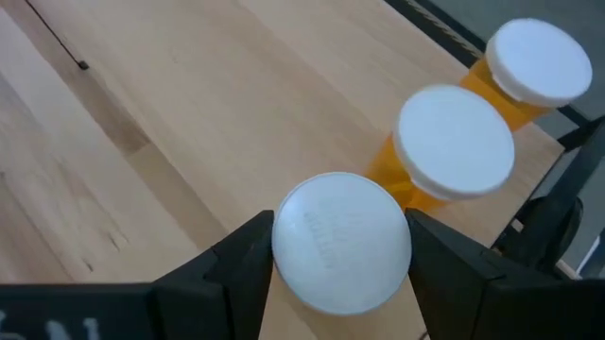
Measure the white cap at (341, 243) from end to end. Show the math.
True span ≈ 4.4 cm
Endpoints: (341, 173), (341, 314)
Span in the image = 314 - 173 = 141 px
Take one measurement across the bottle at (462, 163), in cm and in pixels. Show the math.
True span ≈ 4.2 cm
Endpoints: (395, 126), (501, 184)
Span in the image = √((501 - 395)² + (184 - 126)²) = 121 px
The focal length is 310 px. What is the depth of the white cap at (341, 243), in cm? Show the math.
Distance from the camera = focal length × true span / span in the image = 310 × 4.4 / 141 = 9.7 cm
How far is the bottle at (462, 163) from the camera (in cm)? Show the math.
Distance from the camera = focal length × true span / span in the image = 310 × 4.2 / 121 = 10.8 cm
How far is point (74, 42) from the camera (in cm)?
19.2
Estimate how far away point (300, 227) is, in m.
0.097
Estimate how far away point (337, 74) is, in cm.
20.2
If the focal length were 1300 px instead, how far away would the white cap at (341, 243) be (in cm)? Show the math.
Distance from the camera = focal length × true span / span in the image = 1300 × 4.4 / 141 = 40.6 cm
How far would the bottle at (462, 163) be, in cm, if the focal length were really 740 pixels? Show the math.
Distance from the camera = focal length × true span / span in the image = 740 × 4.2 / 121 = 25.7 cm
